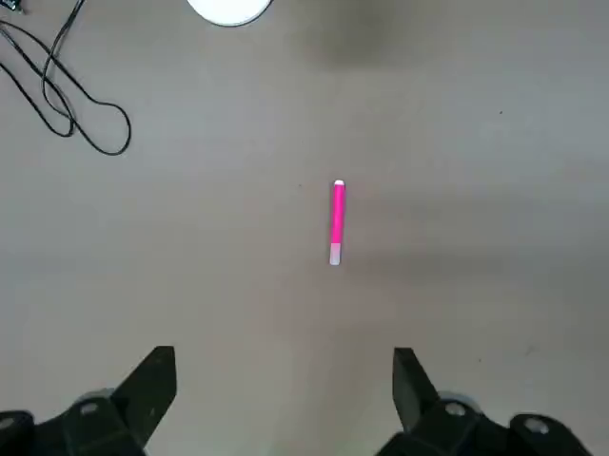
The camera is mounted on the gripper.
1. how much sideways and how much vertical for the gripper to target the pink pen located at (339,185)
5.2 cm right; 7.1 cm up
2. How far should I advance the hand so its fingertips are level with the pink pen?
42.4 cm
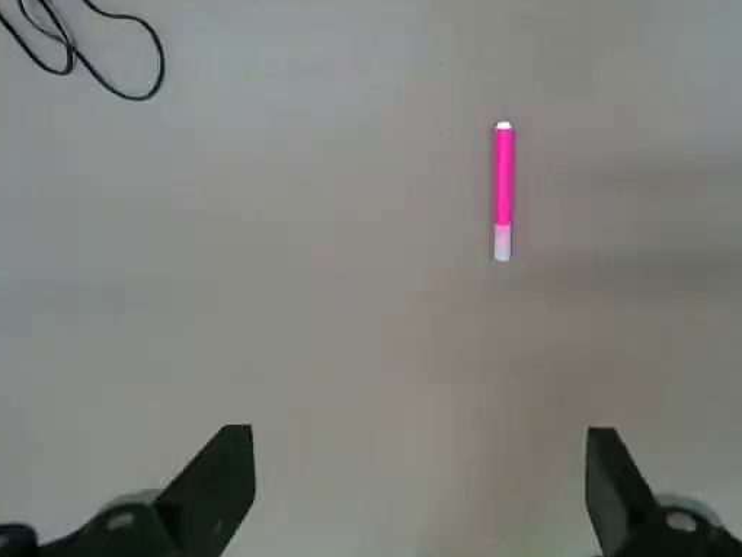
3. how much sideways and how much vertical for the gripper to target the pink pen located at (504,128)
4.9 cm right; 11.8 cm up
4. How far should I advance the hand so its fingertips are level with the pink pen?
39.1 cm
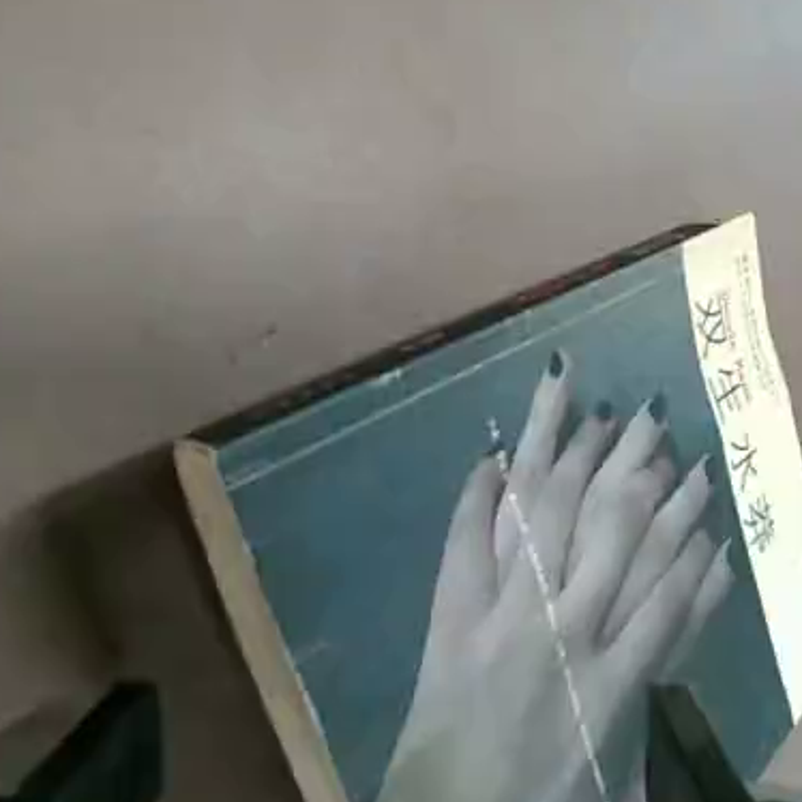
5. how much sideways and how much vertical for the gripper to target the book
2.8 cm right; 2.7 cm up
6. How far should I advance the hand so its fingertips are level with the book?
4.0 cm
